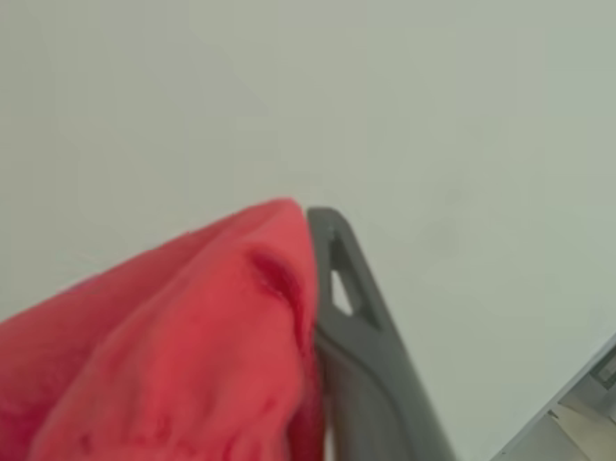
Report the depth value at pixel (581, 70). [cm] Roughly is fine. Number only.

67

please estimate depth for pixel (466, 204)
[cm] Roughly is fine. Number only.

71

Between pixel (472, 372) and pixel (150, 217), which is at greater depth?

pixel (472, 372)

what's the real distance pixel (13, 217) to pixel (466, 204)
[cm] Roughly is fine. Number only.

44

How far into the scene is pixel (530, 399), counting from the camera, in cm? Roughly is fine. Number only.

103

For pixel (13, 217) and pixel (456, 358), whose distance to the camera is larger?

pixel (456, 358)

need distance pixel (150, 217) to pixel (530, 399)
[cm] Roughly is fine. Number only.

71

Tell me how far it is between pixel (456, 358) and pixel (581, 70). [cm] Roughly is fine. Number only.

39

